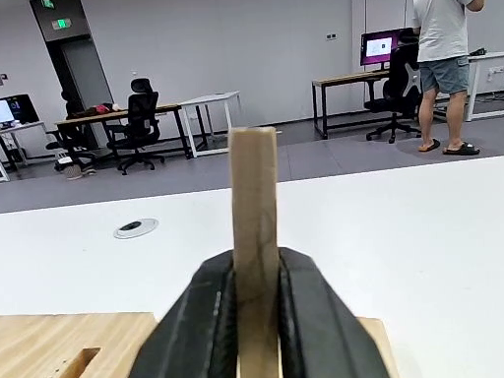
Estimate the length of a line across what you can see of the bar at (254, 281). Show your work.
Real size ≈ 1.1 cm
Opposite edges: (235, 282), (276, 281)
Size in the image = √((276 − 235)² + (282 − 281)²) = 41 px
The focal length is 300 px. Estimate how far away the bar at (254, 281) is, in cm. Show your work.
Depth = focal length × real size ÷ size in the image = 300 × 1.1 ÷ 41 = 8.0 cm
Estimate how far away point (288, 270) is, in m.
0.08
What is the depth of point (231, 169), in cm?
7.6
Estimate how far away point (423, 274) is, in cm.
23.8
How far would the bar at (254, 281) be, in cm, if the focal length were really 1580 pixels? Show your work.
Depth = focal length × real size ÷ size in the image = 1580 × 1.1 ÷ 41 = 42.4 cm
